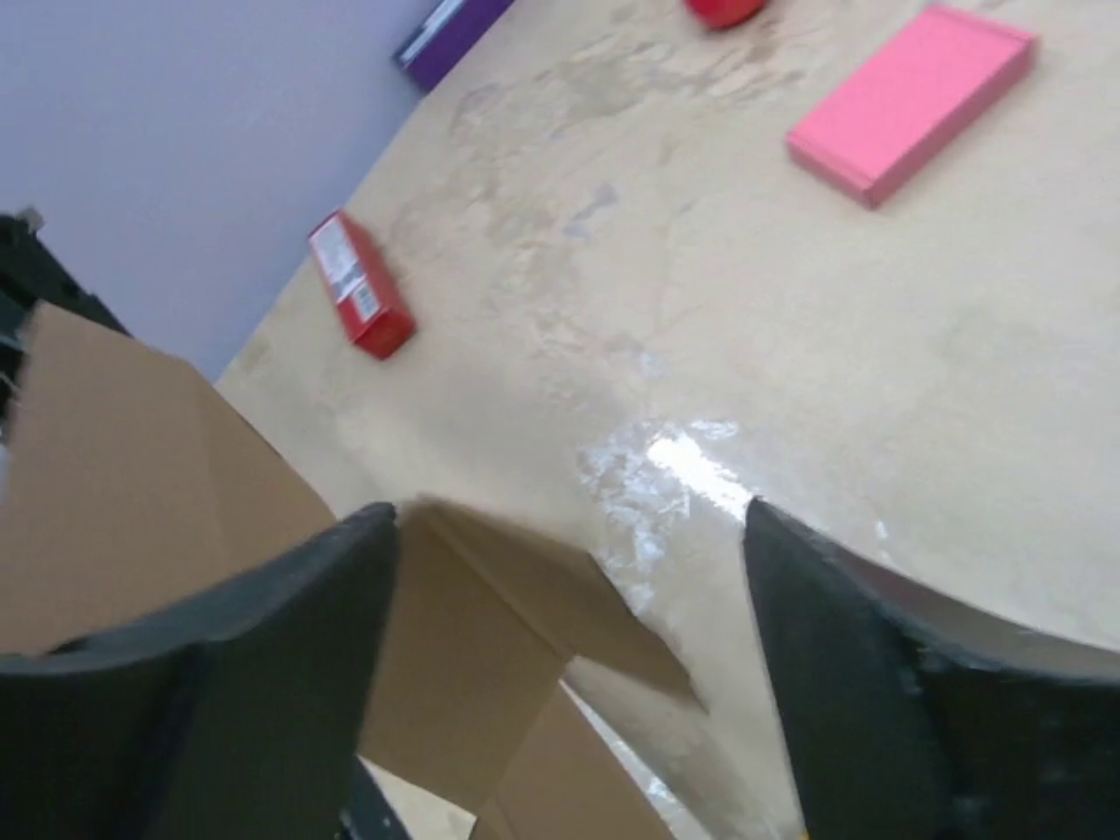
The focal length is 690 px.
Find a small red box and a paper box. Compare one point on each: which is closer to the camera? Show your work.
Small red box: pixel (375, 315), depth ≈ 60.4 cm
Paper box: pixel (951, 62), depth ≈ 42.6 cm
Depths: 42.6 < 60.4
Answer: paper box
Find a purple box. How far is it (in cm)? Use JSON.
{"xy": [461, 27], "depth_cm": 76.5}
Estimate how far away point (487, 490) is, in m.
0.517
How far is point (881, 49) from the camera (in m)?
0.457
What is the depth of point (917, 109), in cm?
42.5
